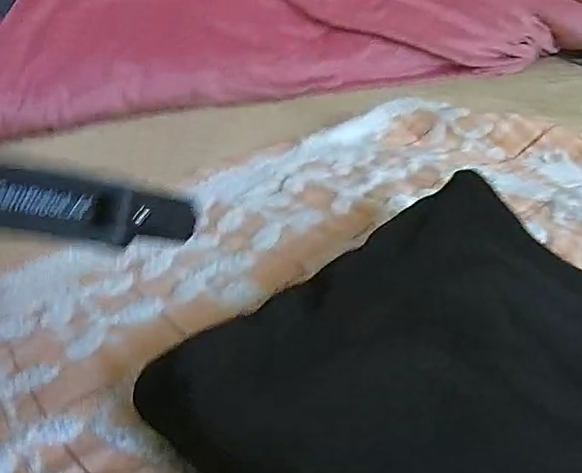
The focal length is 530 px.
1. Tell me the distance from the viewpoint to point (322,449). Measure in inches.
6.0 inches
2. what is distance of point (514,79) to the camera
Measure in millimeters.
966 millimeters
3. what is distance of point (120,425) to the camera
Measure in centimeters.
18.6 centimeters
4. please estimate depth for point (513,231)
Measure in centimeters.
25.9 centimeters
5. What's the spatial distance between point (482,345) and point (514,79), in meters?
0.933 meters
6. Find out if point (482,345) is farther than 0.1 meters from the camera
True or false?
True
